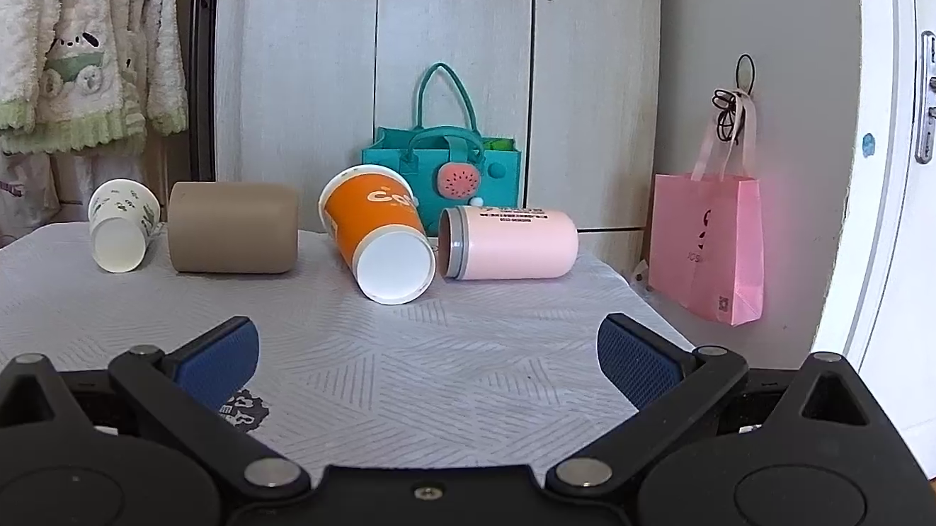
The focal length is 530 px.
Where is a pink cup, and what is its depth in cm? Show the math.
Position in the image: (508, 243)
Endpoints: (508, 208), (508, 279)
Apparent size = 279 - 208 = 71 px
Actual size: about 5.8 cm
Distance from the camera = focal length * actual size / apparent size = 530 * 5.8 / 71 = 43.3 cm
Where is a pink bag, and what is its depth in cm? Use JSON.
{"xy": [707, 253], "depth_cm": 88.6}
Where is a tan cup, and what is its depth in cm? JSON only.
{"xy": [231, 228], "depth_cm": 38.6}
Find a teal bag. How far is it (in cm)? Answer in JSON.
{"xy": [444, 168], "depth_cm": 93.6}
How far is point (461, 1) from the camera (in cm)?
108.9
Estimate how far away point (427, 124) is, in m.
1.13
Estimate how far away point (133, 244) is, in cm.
39.3
